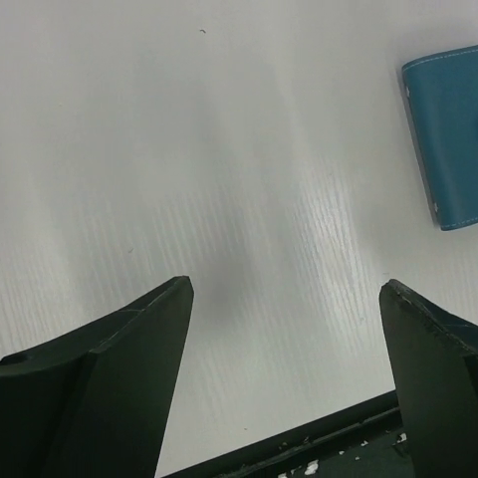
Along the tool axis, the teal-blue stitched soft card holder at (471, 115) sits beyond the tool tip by 13 cm.
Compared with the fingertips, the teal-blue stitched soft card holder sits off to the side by 11 cm right.
